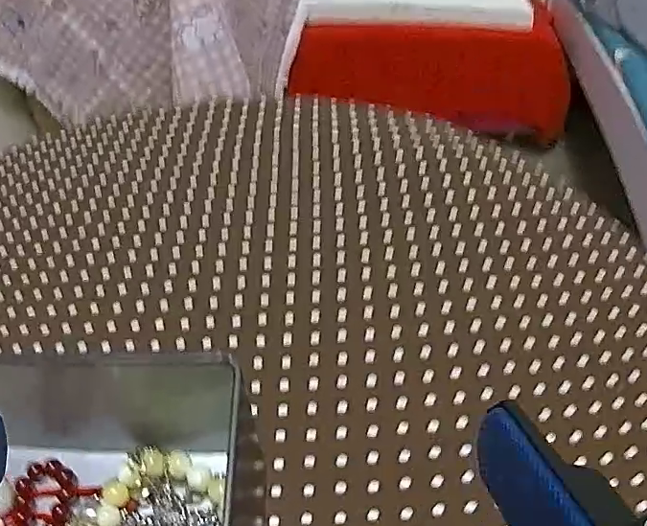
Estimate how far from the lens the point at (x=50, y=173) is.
The distance between the lens and the point at (x=50, y=173) is 35.6 centimetres.
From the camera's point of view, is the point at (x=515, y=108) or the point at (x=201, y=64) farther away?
As for the point at (x=201, y=64) and the point at (x=515, y=108), the farther away is the point at (x=515, y=108).
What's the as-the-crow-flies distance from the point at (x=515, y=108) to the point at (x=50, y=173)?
The 3D distance between the point at (x=515, y=108) and the point at (x=50, y=173) comes to 128.1 centimetres.
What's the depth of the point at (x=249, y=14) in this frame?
The distance from the camera to the point at (x=249, y=14) is 108.4 centimetres.
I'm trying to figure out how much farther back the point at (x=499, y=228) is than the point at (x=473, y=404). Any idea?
The front-to-back separation from the point at (x=473, y=404) back to the point at (x=499, y=228) is 6.9 centimetres.
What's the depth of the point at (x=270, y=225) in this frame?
The distance between the lens and the point at (x=270, y=225) is 31.1 centimetres.
